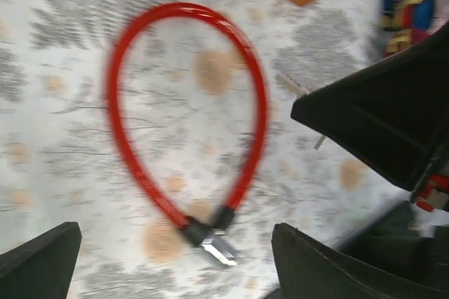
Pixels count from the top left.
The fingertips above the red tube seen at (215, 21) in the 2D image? No.
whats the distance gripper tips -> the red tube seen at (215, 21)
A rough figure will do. 26 centimeters.
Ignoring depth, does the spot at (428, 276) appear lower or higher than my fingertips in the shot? Lower.
